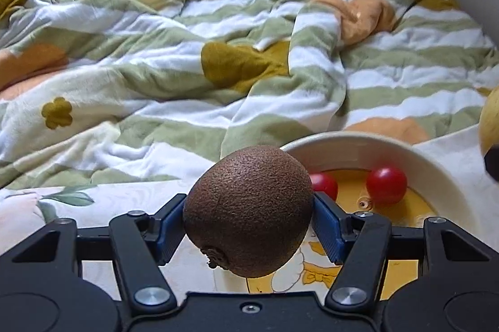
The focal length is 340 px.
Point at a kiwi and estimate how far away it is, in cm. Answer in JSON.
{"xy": [251, 209], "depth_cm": 11.8}
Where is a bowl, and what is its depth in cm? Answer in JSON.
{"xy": [448, 187], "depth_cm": 22.9}
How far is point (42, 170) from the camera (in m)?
0.514
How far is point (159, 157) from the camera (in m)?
0.493
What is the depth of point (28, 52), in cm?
62.6
